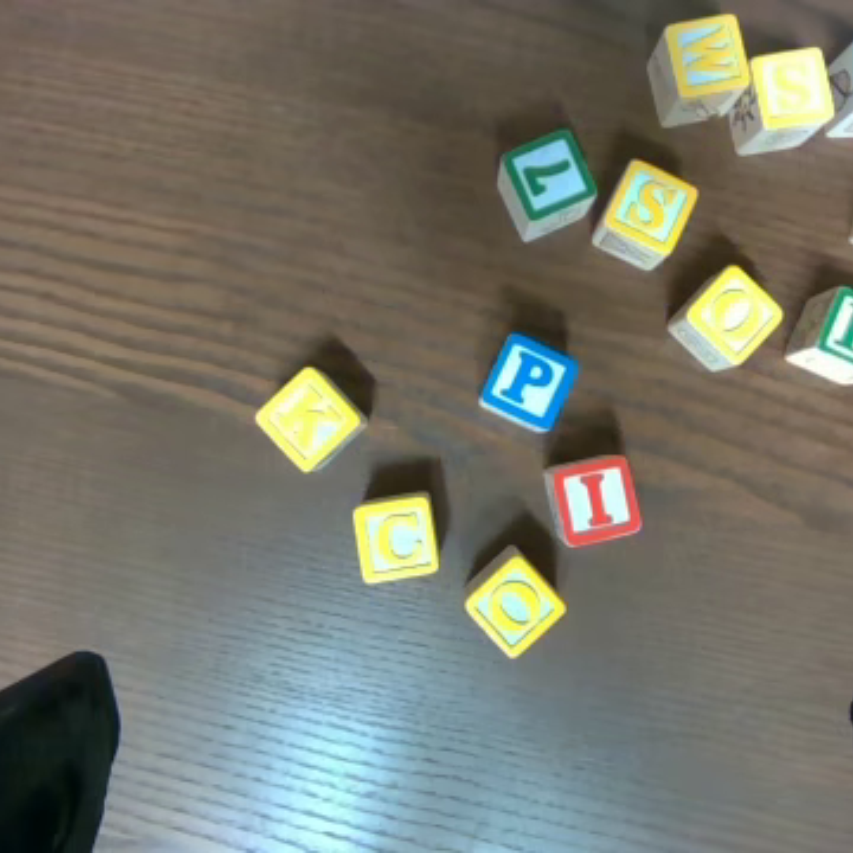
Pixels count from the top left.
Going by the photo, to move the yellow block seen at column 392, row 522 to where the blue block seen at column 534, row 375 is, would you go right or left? Right
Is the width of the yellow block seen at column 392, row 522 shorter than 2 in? Yes
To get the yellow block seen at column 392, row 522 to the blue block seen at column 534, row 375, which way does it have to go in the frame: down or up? Up
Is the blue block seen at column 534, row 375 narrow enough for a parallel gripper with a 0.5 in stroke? No
